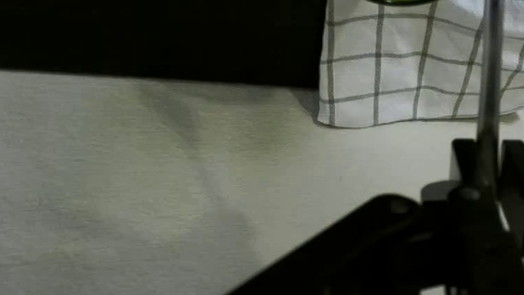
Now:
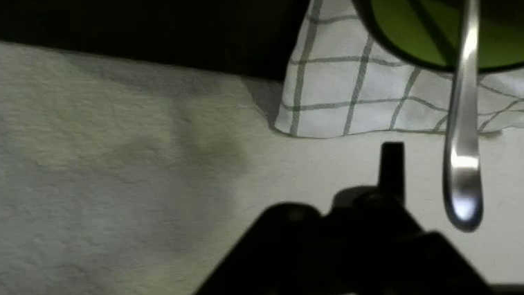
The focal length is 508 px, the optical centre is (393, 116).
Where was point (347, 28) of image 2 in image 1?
[358, 29]
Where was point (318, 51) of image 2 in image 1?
[339, 50]
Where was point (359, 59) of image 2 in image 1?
[374, 55]
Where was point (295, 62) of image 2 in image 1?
[324, 62]
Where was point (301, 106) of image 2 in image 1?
[335, 99]
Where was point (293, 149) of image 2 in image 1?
[336, 139]
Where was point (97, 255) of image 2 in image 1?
[191, 211]
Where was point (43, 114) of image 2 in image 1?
[150, 121]
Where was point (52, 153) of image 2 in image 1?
[157, 146]
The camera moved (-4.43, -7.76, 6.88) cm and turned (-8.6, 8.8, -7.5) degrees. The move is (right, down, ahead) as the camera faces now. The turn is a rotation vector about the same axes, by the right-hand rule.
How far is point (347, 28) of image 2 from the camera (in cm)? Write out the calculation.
In image 1: (358, 29)
Lens distortion: small
With the camera's turn undone = (358, 29) rotated by (8.6, -8.8, 7.5) degrees = (293, -64)
Parallax in y = -64 - 28 = -92 px
Pixels from centre = -64 - 116 = -180 px
Depth = (focal length * move down - pixels from centre * move ahead) / parallax = (508 * (-7.76) - (-180) * 6.88) / (-92) = (-3942.08 - (-1238.4)) / (-92) = -2703.68 / (-92) = 29.4 cm
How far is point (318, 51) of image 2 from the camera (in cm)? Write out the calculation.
In image 1: (339, 50)
Lens distortion: small
With the camera's turn undone = (339, 50) rotated by (8.6, -8.8, 7.5) degrees = (270, -45)
Parallax in y = -45 - 51 = -96 px
Pixels from centre = -45 - 116 = -161 px
Depth = (focal length * move down - pixels from centre * move ahead) / parallax = (508 * (-7.76) - (-161) * 6.88) / (-96) = (-3942.08 - (-1107.68)) / (-96) = -2834.4 / (-96) = 29.5 cm
